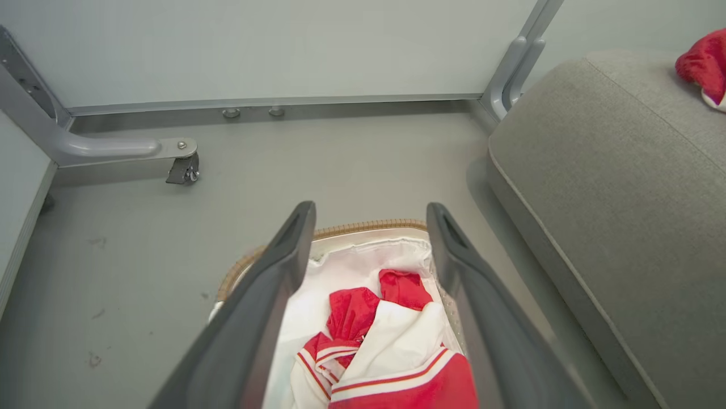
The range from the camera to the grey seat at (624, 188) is 0.336 meters.
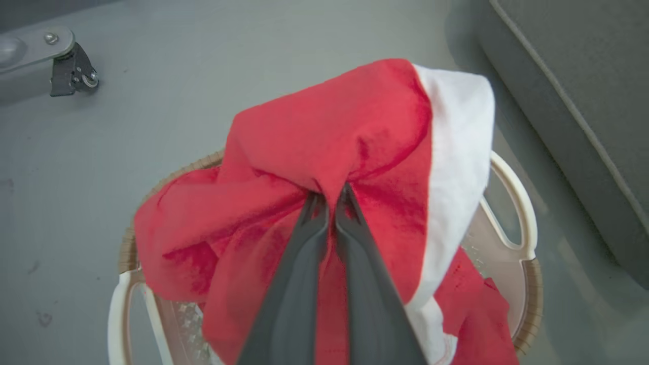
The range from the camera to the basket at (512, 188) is 0.188 meters.
